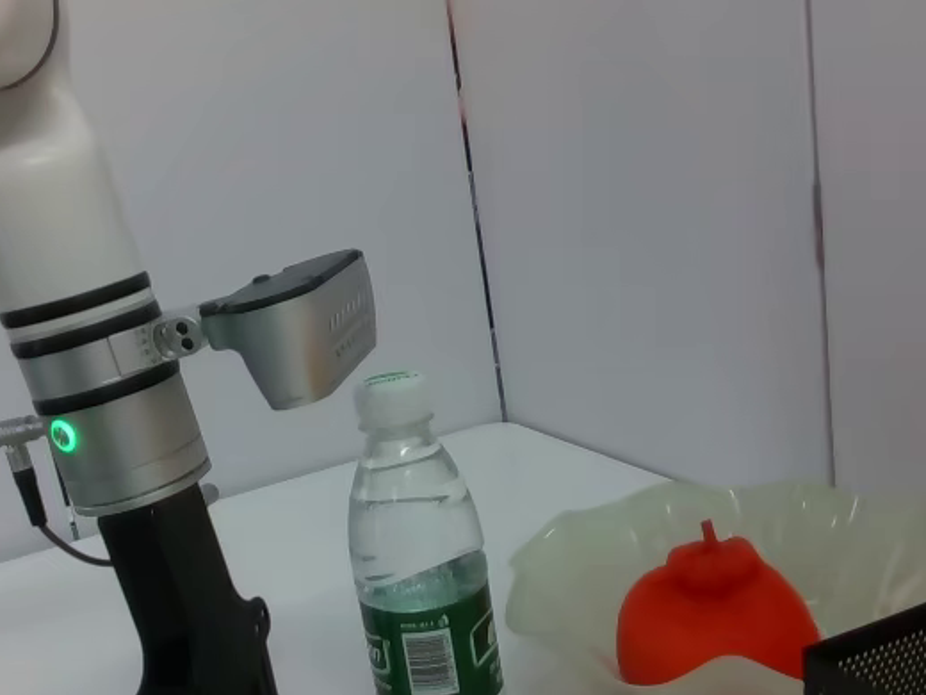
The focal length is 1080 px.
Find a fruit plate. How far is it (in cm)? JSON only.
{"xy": [850, 551], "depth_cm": 56.6}
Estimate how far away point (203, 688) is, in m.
0.42
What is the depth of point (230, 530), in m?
0.85
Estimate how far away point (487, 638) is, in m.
0.48
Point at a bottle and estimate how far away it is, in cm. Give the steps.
Pixel: (419, 562)
Edges: (355, 582), (485, 560)
Size in pixels = sqrt((485 - 355)**2 + (582 - 560)**2) = 132 px
Actual size ~ 5.8 cm
Distance from the camera = focal length * actual size / size in pixels = 1080 * 5.8 / 132 = 47.5 cm
